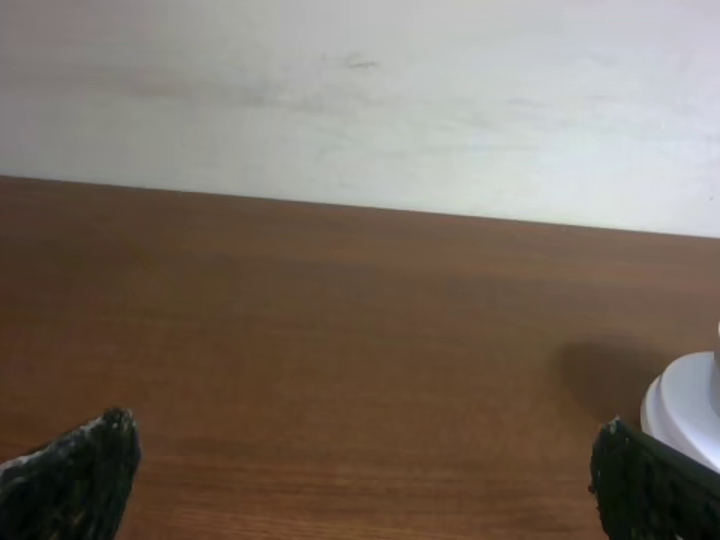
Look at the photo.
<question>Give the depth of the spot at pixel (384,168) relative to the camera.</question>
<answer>59.9 centimetres.</answer>
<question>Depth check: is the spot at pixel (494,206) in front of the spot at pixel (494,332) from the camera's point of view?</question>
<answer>no</answer>
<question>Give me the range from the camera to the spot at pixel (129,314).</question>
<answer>I'd say 40.3 centimetres.</answer>
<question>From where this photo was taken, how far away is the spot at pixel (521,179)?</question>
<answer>The camera is 59.2 centimetres from the spot at pixel (521,179).</answer>
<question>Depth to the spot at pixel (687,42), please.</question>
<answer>It's about 50.3 centimetres away.</answer>
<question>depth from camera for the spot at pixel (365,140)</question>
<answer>Approximately 58.4 centimetres.</answer>
